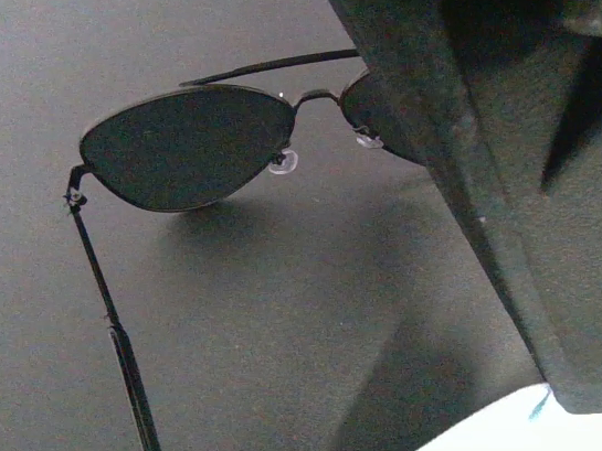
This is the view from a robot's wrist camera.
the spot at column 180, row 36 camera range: 208 mm
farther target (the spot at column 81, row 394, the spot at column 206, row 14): the spot at column 206, row 14
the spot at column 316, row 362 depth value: 145 mm
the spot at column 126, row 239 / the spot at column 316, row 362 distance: 79 mm
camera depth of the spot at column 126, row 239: 171 mm
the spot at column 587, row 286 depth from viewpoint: 64 mm
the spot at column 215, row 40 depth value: 205 mm
